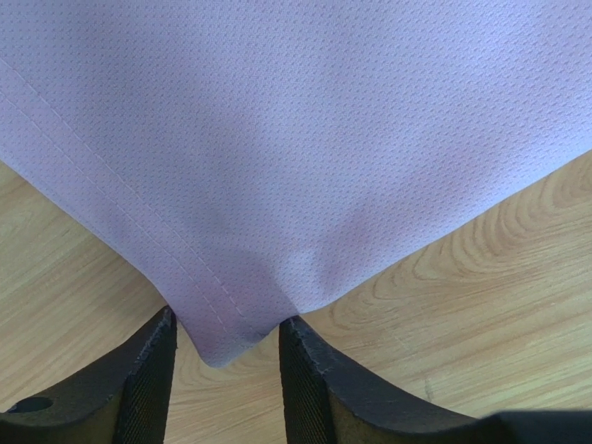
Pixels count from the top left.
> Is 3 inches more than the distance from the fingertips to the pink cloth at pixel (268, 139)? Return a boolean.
True
